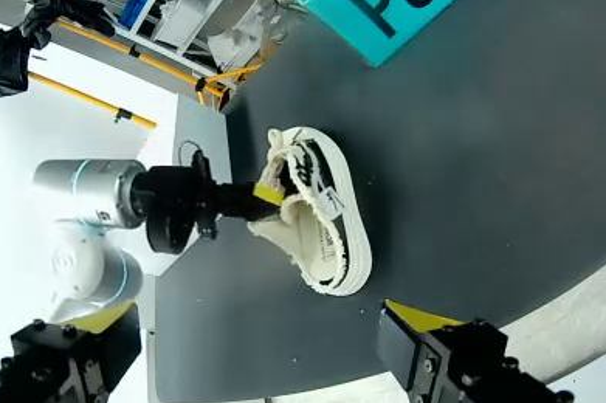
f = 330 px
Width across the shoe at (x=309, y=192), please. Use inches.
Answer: 5.2 in
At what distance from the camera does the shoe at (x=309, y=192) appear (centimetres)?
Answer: 34.6 cm
